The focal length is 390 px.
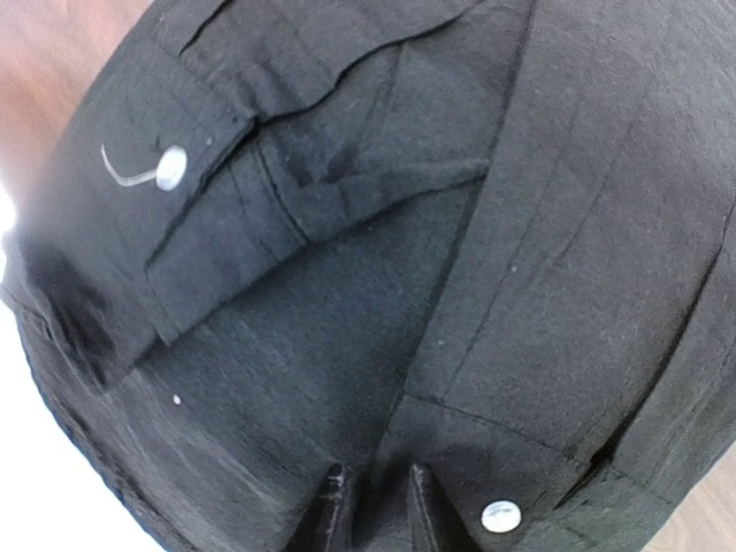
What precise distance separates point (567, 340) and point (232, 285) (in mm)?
87

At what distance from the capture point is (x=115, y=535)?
134 millimetres

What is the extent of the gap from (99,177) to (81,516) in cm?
17.6

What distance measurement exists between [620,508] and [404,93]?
13.5 cm

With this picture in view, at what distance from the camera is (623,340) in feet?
0.28

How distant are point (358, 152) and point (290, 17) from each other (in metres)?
0.05

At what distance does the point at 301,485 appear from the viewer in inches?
4.28

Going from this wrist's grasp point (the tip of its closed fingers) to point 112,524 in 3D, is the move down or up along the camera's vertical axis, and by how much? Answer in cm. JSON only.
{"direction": "down", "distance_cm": 6.9}

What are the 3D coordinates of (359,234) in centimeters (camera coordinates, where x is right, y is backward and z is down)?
(-0.4, -10.0, -1.0)

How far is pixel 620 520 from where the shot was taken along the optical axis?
0.09 meters

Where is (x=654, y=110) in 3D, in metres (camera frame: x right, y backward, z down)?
(0.077, -0.081, -0.044)

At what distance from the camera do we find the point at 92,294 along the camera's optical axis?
0.11 metres

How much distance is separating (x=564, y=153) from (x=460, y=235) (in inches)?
1.36

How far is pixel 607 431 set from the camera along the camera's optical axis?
0.09m

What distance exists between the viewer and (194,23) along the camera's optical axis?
0.333 ft

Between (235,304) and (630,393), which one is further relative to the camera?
(235,304)

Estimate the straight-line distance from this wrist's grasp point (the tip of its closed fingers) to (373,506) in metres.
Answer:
0.02

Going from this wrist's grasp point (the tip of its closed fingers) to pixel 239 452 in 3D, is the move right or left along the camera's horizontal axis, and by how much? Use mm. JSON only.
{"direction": "left", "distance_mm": 44}

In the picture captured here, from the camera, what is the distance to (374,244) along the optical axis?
99 mm

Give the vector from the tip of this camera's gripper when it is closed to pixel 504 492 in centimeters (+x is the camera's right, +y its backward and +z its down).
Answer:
(3.5, 0.0, 0.6)

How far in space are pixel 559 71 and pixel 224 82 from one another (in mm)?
93

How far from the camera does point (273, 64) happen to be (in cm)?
9.7

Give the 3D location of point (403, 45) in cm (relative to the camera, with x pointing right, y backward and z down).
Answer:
(0.8, -9.3, -6.2)
